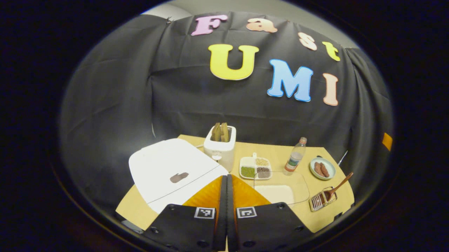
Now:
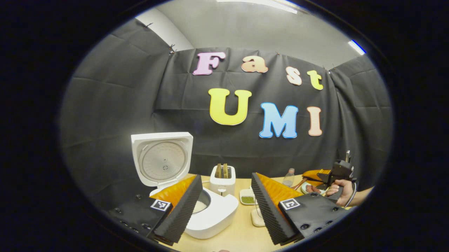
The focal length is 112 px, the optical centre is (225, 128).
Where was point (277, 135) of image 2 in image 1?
[289, 95]
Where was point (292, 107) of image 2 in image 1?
[305, 68]
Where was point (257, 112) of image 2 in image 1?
[265, 68]
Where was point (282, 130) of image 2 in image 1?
[294, 91]
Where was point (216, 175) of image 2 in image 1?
[212, 138]
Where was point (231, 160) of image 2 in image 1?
[234, 119]
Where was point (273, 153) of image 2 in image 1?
[283, 117]
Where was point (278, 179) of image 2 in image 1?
[287, 149]
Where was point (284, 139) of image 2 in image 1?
[296, 101]
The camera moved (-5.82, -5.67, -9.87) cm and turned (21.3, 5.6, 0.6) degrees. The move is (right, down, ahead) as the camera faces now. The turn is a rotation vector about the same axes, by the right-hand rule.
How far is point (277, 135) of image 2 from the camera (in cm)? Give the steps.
In image 1: (289, 95)
Lens distortion: too large to triangulate
Depth ≈ 88.6 cm
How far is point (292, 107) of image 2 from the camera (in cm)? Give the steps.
In image 1: (305, 68)
Lens distortion: too large to triangulate
Depth ≈ 85.6 cm
